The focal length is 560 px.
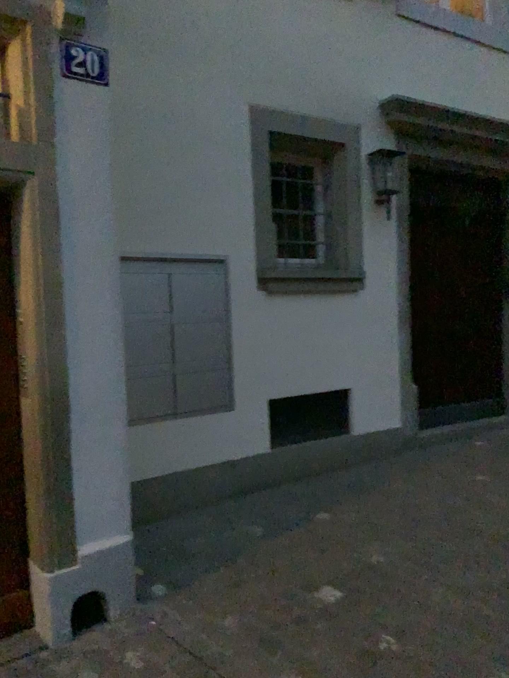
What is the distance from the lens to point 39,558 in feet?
7.52

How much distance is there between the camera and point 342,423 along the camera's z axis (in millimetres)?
4355

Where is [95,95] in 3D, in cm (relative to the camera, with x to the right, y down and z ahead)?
(-66, -100, 236)

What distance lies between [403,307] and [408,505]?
5.55ft

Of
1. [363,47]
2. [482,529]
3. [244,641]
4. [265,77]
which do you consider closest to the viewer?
[244,641]

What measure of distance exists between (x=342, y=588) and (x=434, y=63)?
13.2ft

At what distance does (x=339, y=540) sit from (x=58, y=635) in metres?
1.47

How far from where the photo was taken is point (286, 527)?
10.5ft

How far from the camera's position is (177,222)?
3.50 meters

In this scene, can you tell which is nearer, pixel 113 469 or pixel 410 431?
pixel 113 469

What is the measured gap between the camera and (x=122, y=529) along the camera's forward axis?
2451 mm

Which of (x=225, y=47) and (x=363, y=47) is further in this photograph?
(x=363, y=47)

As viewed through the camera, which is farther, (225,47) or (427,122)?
(427,122)

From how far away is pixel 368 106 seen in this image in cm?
430

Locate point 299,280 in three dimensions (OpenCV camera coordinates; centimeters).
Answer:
(33, -36, 398)

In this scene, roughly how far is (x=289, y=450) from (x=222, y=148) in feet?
6.99

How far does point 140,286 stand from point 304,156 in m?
1.79

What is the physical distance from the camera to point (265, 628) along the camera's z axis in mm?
2297

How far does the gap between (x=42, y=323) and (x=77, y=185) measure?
58 centimetres

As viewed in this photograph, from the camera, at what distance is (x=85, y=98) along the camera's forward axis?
233 cm

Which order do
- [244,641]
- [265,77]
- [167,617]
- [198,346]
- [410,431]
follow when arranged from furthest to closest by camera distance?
[410,431], [265,77], [198,346], [167,617], [244,641]

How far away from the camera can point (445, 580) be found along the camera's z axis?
261cm

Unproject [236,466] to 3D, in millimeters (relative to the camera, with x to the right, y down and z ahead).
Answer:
(-117, 904, 3768)
